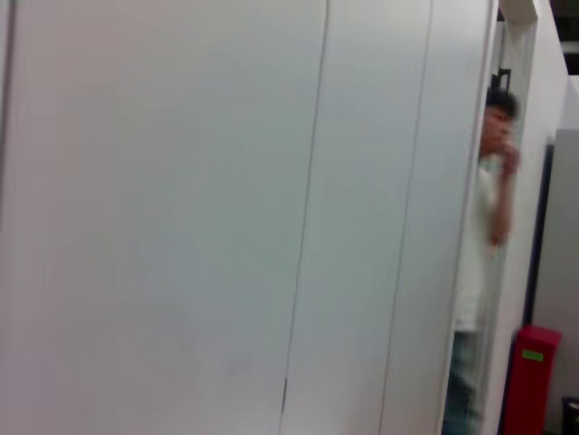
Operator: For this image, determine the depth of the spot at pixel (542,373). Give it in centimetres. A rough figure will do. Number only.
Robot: 442
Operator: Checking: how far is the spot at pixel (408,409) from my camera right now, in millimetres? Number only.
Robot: 1310
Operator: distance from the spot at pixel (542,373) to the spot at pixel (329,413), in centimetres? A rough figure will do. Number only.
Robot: 419
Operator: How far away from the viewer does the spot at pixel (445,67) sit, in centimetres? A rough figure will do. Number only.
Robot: 132
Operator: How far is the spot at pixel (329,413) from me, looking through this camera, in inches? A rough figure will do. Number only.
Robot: 34
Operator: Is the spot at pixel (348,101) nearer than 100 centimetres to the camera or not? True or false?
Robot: true
